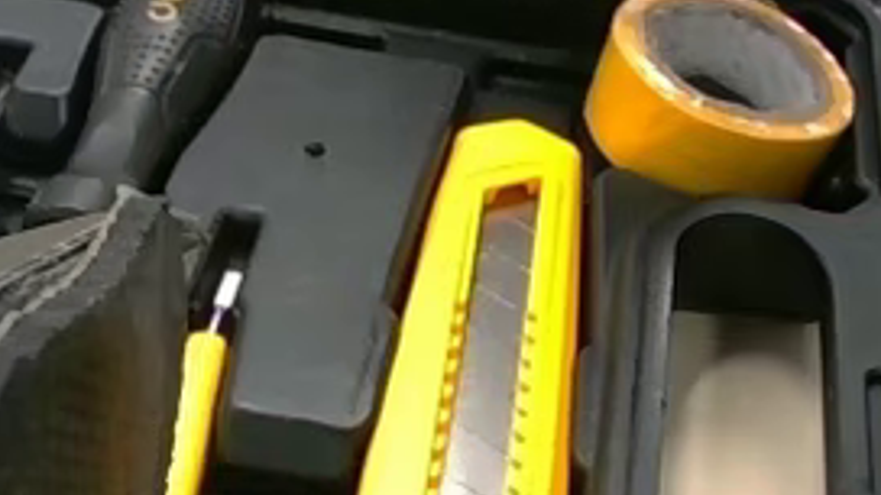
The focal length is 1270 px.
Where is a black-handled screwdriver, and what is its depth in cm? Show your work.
Pixel: (176, 37)
Endpoints: (102, 65), (203, 116)
Size in the image = sqrt((203 - 102)^2 + (116 - 65)^2) = 113 px
Actual size: about 1.9 cm
Distance = focal length * actual size / size in the image = 1270 * 1.9 / 113 = 21.4 cm
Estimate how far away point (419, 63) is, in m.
0.24
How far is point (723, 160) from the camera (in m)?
0.22
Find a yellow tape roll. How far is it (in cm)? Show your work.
Pixel: (717, 98)
Endpoints: (605, 55), (837, 136)
Size in the image = sqrt((837 - 605)^2 + (136 - 55)^2) = 246 px
Actual size: about 4.4 cm
Distance = focal length * actual size / size in the image = 1270 * 4.4 / 246 = 22.7 cm
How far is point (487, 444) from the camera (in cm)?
18.5
